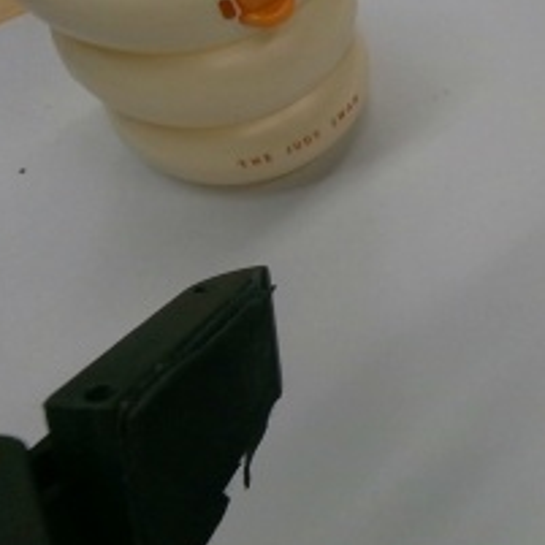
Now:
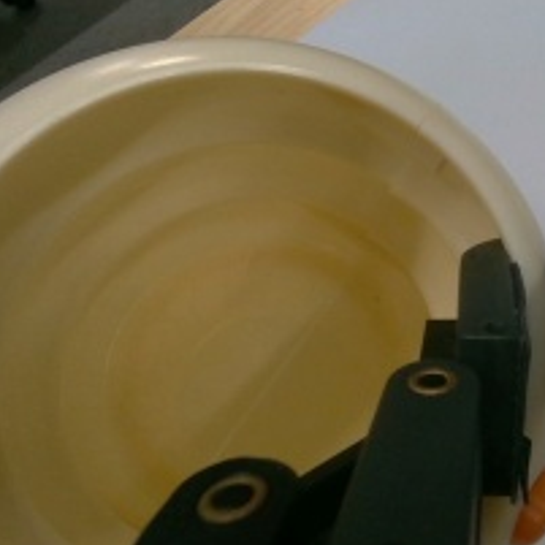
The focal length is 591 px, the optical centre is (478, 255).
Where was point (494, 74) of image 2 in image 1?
out of view
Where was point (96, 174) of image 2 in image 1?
out of view
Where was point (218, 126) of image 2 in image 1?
out of view
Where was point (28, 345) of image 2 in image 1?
out of view
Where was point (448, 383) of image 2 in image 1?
on the gripper
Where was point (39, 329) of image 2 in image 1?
out of view
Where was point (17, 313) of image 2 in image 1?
out of view
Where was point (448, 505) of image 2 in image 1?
on the gripper
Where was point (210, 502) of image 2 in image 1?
on the gripper
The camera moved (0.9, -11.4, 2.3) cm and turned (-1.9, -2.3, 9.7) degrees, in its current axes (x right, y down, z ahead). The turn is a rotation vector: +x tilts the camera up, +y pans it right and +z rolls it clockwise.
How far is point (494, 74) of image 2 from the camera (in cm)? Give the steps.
In image 1: out of view, so can't triangulate
Depth ≈ 30.2 cm
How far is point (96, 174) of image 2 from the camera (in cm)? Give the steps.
In image 1: out of view, so can't triangulate
Depth ≈ 11.2 cm
